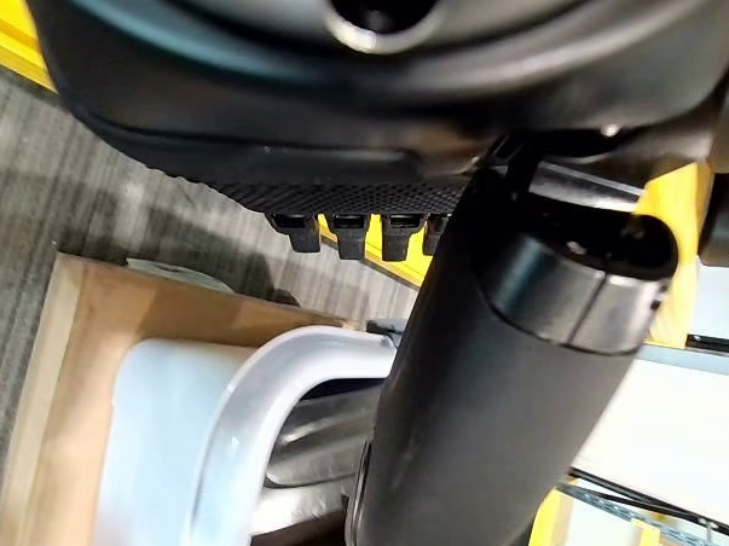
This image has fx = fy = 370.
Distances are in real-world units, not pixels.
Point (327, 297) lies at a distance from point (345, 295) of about 2.3 inches.
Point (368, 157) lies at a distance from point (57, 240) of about 23.7 inches.
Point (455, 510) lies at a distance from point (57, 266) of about 22.5 inches.
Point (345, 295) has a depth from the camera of 35.6 inches.
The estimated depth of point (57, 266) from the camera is 18.9 inches.
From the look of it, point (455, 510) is 3.5 inches from the camera.
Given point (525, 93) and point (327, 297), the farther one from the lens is point (327, 297).
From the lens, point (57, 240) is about 19.8 inches away.
